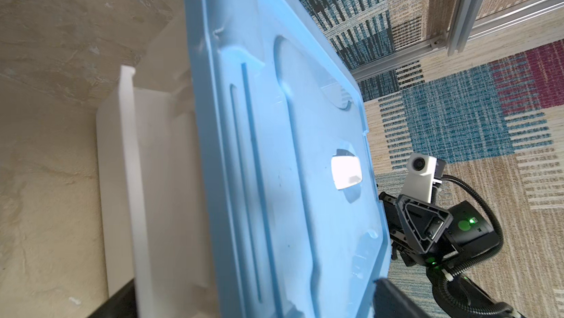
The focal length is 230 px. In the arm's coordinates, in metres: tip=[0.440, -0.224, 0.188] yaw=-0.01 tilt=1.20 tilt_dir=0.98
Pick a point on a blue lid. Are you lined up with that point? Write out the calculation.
Blue lid: pixel (300, 233)
Going straight down, the gripper lands at: (259, 292)
Error right in the picture ~ 0.019 m
Error up in the picture ~ 0.023 m
Picture right, in the arm's axes = (cos(yaw), sin(yaw)) = (cos(-0.01), sin(-0.01)) = (1.000, -0.010)
Picture up, in the arm's axes = (-sin(yaw), cos(yaw)) = (0.010, 1.000)
Move = error right * picture right + error up * picture up = 0.019 * (1.000, -0.010) + 0.023 * (0.010, 1.000) = (0.019, 0.023) m
Goal = tip + move = (0.440, -0.224) + (0.019, 0.023) = (0.459, -0.201) m
Length of the move = sqrt(0.019**2 + 0.023**2) = 0.030 m
Lined up (within 0.02 m)? 0.030 >= 0.02, so no
